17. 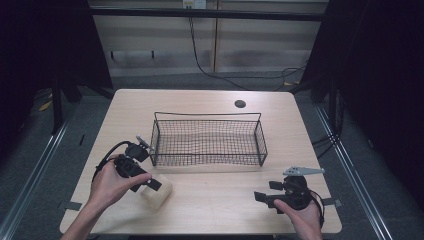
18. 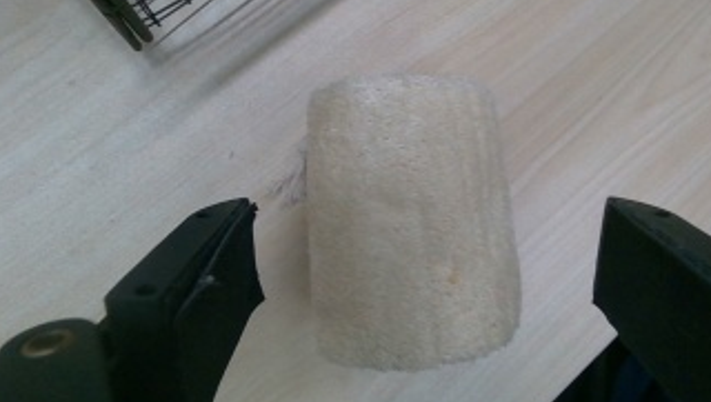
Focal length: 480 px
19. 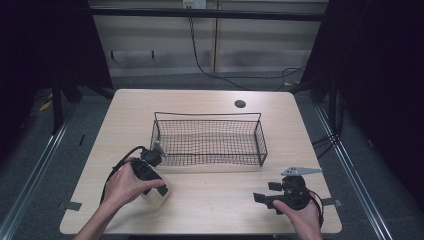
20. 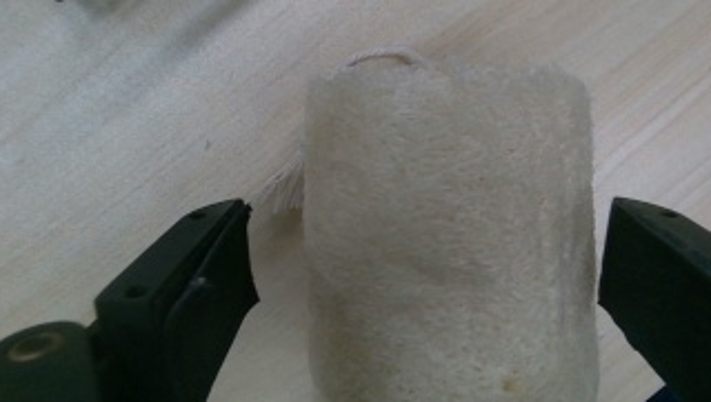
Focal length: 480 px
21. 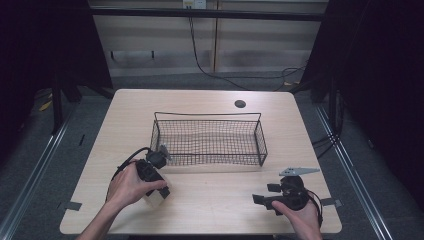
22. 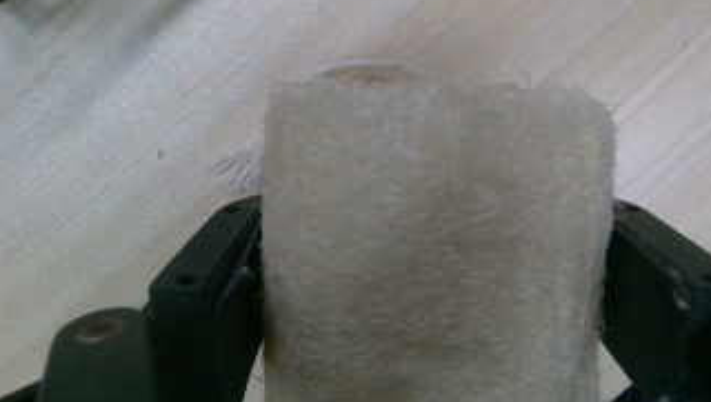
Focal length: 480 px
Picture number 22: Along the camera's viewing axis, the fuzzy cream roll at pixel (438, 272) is 68 mm out.
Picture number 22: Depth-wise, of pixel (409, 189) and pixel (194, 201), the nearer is pixel (409, 189).
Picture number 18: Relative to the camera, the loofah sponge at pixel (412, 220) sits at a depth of 124 mm.
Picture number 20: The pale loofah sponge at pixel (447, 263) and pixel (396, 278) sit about 9 mm from each other.
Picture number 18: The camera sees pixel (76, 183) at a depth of 162 mm.
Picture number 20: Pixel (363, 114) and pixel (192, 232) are 36 mm apart.
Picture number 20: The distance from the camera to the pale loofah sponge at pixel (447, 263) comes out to 81 mm.
